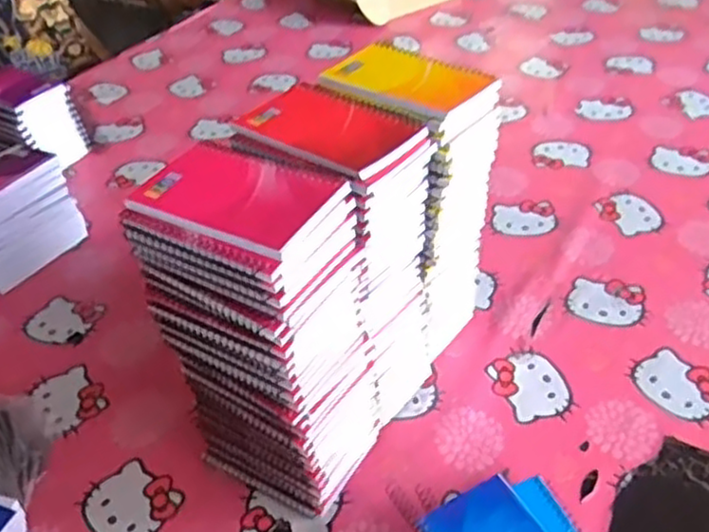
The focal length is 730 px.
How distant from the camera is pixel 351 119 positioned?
0.562 metres

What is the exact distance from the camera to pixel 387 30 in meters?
1.438

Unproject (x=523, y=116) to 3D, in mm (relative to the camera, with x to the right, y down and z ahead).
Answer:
(265, -235, 1139)

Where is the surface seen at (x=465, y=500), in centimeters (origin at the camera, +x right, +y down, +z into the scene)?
(8.9, 18.9, 58.5)

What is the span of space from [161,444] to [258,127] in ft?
1.080

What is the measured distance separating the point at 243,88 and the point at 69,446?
0.775 metres

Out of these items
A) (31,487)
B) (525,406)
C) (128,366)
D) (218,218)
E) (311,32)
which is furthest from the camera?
(311,32)

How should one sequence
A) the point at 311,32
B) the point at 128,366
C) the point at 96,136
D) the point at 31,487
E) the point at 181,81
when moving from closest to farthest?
the point at 31,487
the point at 128,366
the point at 96,136
the point at 181,81
the point at 311,32

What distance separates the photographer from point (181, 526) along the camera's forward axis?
62.7cm

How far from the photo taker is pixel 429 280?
26.16 inches

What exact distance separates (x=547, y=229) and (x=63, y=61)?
1.567 metres

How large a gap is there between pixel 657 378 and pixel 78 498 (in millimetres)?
564

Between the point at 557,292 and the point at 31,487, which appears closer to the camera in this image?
the point at 31,487

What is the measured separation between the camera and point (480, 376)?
28.86 inches

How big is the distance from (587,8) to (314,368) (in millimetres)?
1274

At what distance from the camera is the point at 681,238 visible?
2.906 feet

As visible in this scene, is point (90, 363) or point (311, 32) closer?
point (90, 363)

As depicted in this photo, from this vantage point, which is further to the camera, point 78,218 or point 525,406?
point 78,218

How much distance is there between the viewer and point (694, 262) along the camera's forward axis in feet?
2.798

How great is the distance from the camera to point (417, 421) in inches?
27.35

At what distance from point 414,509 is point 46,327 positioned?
490mm

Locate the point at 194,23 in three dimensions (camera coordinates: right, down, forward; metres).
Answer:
(-0.349, -0.528, 1.579)

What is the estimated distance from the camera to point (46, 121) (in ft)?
3.477
